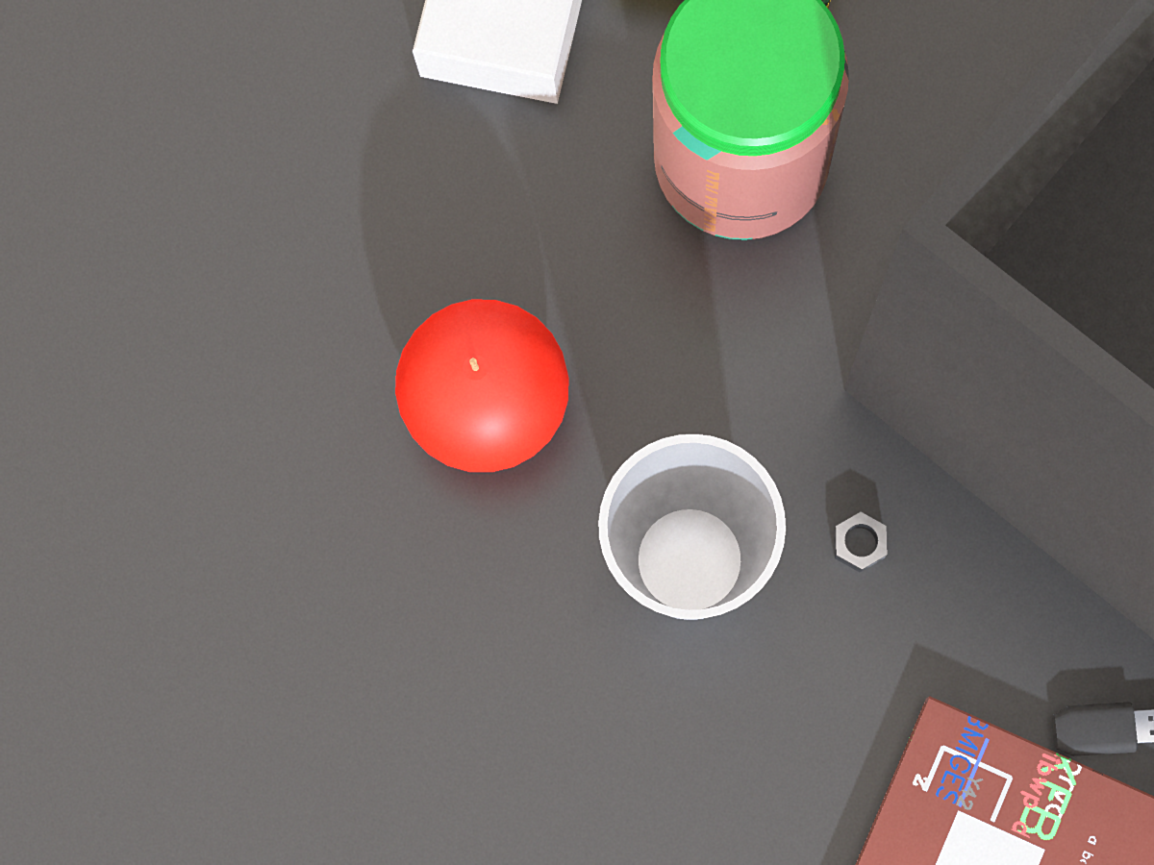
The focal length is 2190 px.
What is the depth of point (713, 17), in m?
0.773
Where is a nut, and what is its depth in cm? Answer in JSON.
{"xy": [866, 525], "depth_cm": 84.2}
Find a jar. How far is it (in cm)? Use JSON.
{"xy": [747, 111], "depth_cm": 76.6}
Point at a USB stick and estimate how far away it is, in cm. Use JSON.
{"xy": [1102, 729], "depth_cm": 82.3}
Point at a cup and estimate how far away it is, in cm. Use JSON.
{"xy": [691, 526], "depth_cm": 85.0}
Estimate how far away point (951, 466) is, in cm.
84.1
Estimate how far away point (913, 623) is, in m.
0.843
